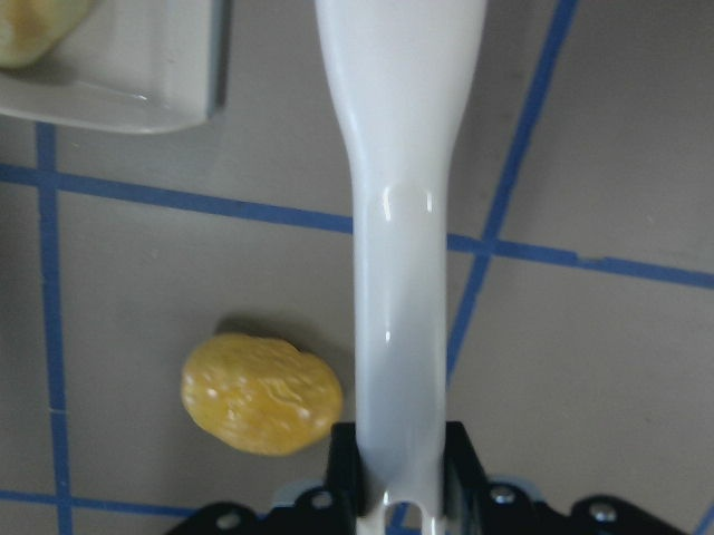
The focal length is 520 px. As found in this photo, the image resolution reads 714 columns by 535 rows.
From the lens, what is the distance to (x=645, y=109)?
0.27 meters

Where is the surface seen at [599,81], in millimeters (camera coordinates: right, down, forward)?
(120, -93, 261)

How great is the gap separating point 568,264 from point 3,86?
31.4 cm

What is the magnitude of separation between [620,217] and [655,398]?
14.2 cm

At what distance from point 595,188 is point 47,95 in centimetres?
28.9

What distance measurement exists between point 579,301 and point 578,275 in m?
0.02

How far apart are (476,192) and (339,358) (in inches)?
5.22

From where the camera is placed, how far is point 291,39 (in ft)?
0.81

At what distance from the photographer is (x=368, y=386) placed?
14.1 centimetres

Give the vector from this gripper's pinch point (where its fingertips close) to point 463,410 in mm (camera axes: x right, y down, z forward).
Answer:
(56, 39, 187)

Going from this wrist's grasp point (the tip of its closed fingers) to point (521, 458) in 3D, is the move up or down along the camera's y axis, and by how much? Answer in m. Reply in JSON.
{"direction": "down", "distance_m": 0.079}

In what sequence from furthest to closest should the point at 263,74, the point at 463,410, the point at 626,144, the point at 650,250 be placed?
the point at 463,410 > the point at 650,250 > the point at 626,144 > the point at 263,74

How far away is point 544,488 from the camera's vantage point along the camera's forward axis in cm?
38.2

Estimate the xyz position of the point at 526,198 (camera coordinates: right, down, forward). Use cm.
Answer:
(9.0, -3.6, 28.6)

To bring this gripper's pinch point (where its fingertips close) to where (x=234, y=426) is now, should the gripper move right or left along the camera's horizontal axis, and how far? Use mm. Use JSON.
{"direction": "left", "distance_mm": 81}

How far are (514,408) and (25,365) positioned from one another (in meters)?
0.32

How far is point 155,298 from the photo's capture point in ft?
0.99

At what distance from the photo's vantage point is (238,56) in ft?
0.81

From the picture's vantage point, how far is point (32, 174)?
27.0 cm

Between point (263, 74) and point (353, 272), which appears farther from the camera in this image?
point (353, 272)

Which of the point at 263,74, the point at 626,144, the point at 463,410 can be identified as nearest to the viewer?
the point at 263,74

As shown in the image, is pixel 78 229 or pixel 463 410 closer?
pixel 78 229

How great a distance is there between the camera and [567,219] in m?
0.29

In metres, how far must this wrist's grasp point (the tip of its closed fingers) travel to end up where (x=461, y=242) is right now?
0.16

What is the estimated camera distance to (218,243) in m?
0.29

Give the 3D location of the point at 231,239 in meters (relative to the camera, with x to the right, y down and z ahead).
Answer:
(-0.074, -0.014, 0.287)

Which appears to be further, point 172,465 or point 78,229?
point 172,465
